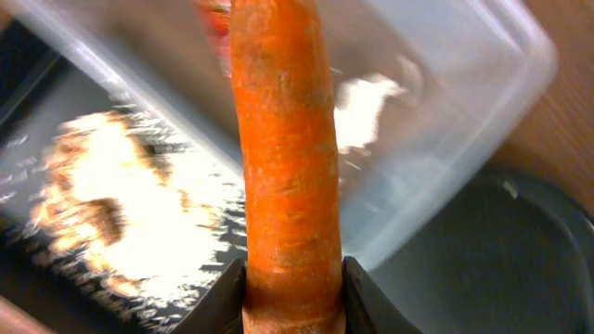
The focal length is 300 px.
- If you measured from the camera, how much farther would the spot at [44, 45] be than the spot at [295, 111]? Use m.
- 0.152 metres
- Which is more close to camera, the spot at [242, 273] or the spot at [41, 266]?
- The spot at [242, 273]
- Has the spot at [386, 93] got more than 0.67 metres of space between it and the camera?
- No
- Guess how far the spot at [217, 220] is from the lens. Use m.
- 0.265 metres
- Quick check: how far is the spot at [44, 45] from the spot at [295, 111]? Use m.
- 0.261 metres
